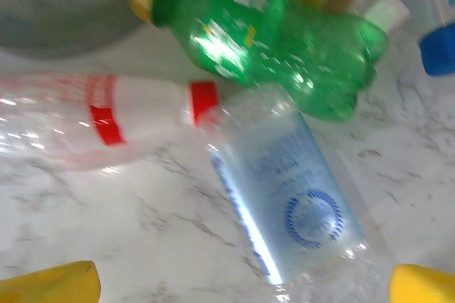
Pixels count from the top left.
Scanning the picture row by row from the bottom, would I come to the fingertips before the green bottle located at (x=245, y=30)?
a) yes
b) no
a) yes
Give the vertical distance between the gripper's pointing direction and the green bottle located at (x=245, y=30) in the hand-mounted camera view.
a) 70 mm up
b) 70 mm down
a) 70 mm up
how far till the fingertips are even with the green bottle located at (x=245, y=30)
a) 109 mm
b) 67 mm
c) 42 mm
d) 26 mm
a) 109 mm
